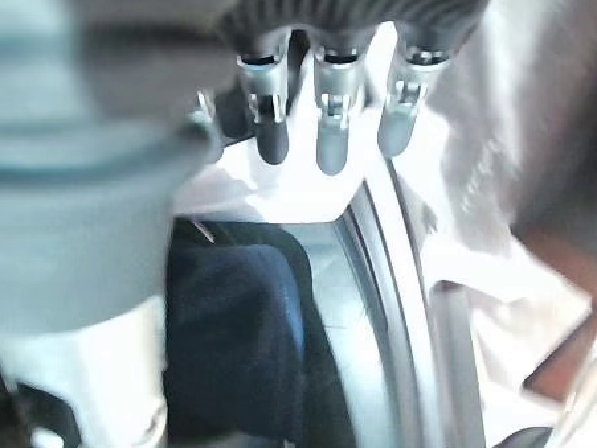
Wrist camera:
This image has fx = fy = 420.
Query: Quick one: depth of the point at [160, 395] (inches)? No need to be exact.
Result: 3
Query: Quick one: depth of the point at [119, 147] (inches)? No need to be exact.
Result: 2
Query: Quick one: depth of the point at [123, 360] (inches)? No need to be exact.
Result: 3
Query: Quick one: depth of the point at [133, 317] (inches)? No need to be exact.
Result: 3
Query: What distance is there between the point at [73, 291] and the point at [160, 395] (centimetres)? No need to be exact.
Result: 4
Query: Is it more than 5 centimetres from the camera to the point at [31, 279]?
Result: Yes.
